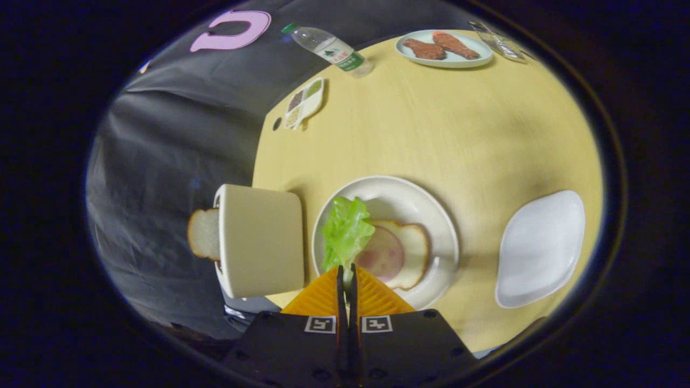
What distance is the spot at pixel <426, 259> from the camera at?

178 millimetres.

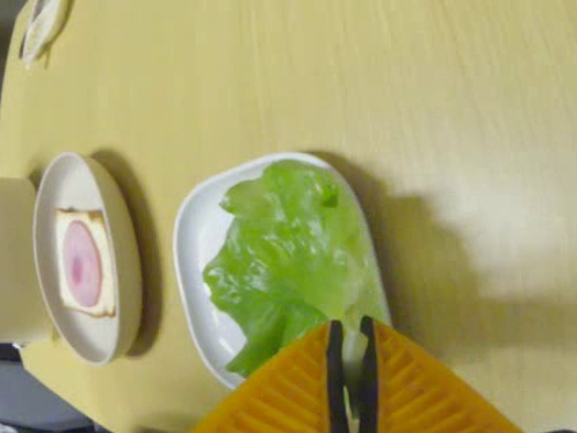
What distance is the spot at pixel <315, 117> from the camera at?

222 millimetres.

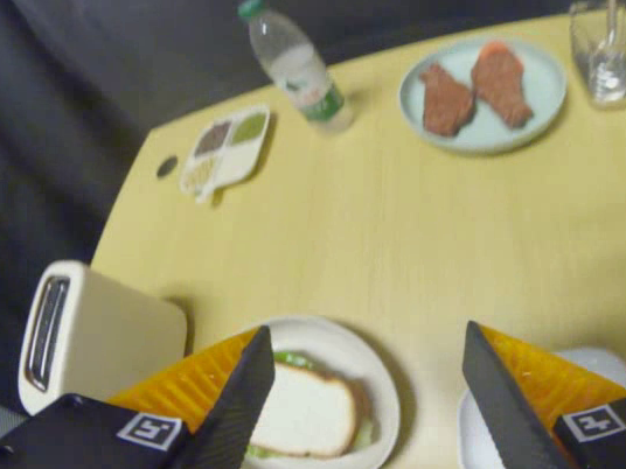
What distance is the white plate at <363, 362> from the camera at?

313 millimetres.

